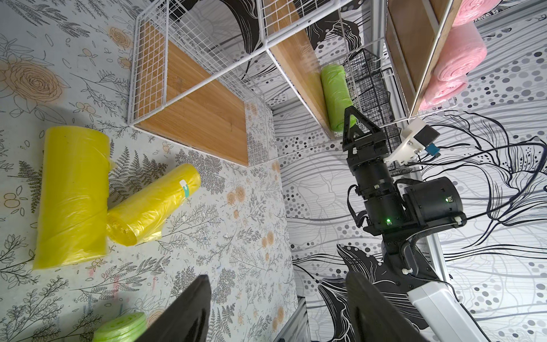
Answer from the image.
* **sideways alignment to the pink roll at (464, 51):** right by 22.5 cm
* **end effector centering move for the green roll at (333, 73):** right by 12.3 cm, then up by 7.8 cm
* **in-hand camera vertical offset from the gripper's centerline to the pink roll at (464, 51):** up by 10.5 cm
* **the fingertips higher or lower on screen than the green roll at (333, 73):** lower
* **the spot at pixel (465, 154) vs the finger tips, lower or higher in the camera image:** higher
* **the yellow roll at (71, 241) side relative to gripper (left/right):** left
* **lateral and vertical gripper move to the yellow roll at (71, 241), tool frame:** left by 19.4 cm, then down by 4.8 cm
